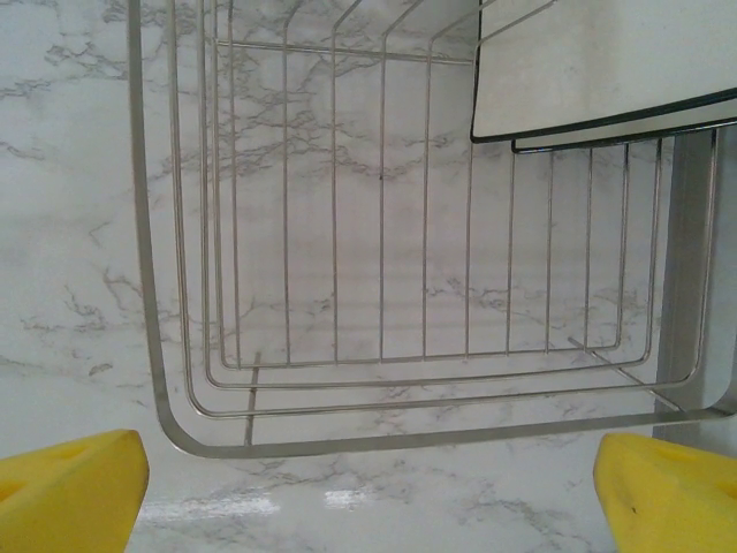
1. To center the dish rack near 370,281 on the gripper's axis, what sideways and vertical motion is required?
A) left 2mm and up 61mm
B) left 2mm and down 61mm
B) left 2mm and down 61mm
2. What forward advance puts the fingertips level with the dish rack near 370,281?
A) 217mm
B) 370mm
A) 217mm
